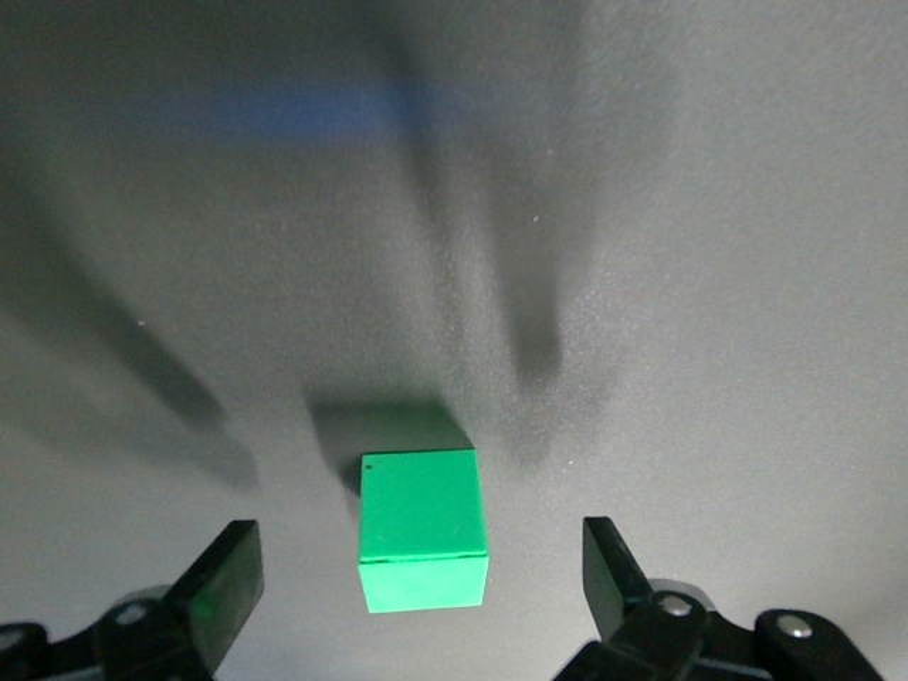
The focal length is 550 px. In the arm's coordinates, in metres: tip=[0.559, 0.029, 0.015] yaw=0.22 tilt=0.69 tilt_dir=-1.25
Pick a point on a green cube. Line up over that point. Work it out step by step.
Green cube: pixel (423, 545)
Going straight down, the gripper lands at: (423, 554)
Error right in the image ≈ 0.000 m
Error up in the image ≈ 0.017 m
Image right, in the arm's axes = (cos(yaw), sin(yaw)) = (cos(0.22), sin(0.22)) = (0.976, 0.218)
Image up, in the arm's axes = (-sin(yaw), cos(yaw)) = (-0.218, 0.976)
Move = error right × image right + error up × image up = 0.000 × (0.976, 0.218) + 0.017 × (-0.218, 0.976) = (-0.004, 0.017) m
New position = tip + move = (0.559, 0.029) + (-0.004, 0.017) = (0.555, 0.046) m
Length of the move = √((-0.004)² + 0.017²) = 0.017 m
Lined up before moving (within 0.02 m)? 0.017 < 0.02, so yes
